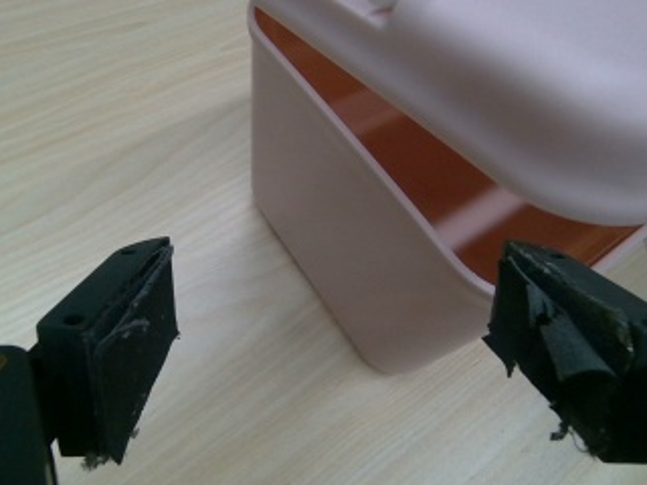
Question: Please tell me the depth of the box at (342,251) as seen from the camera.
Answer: 0.193 metres

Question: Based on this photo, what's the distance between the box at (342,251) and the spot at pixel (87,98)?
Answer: 0.225 metres

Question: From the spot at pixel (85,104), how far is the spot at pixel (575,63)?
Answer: 0.299 metres

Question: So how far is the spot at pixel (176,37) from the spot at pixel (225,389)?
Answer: 0.269 metres

